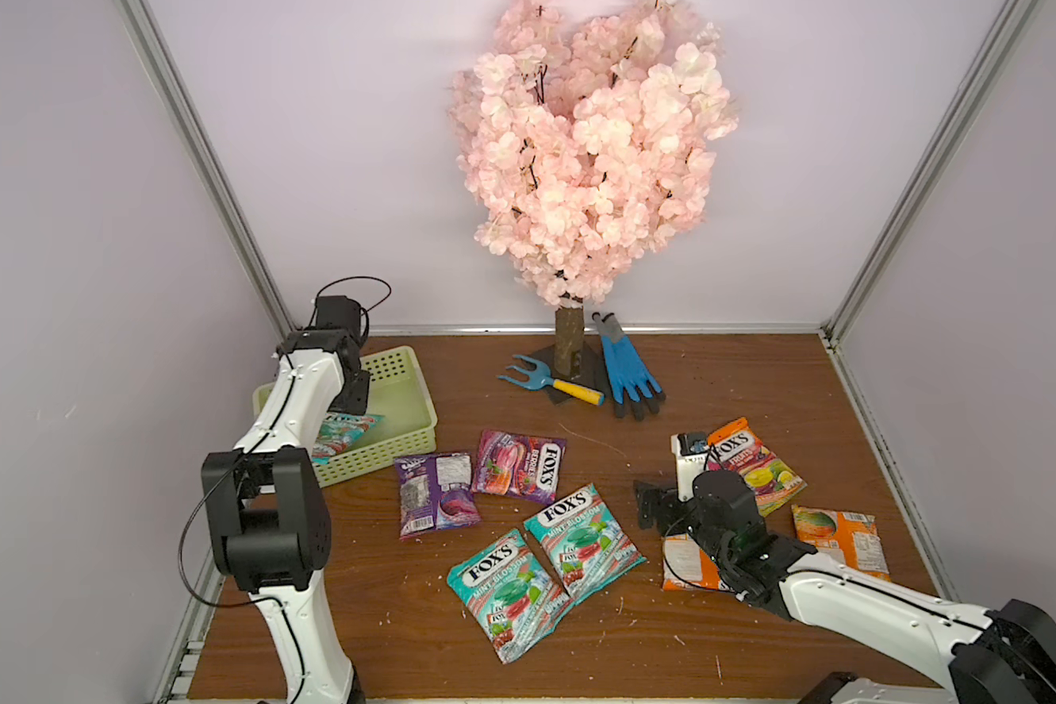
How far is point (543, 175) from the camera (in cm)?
68.8
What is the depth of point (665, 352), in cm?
119.1
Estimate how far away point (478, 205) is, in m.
0.762
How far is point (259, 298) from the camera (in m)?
1.152
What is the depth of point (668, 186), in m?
0.730
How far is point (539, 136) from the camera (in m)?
0.680
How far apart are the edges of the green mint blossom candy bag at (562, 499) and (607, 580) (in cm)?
14.5
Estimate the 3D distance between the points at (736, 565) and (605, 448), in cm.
41.2
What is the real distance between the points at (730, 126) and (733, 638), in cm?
70.1
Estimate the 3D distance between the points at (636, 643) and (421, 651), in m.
0.312
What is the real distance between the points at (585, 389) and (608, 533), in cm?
29.5
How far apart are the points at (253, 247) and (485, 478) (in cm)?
61.8
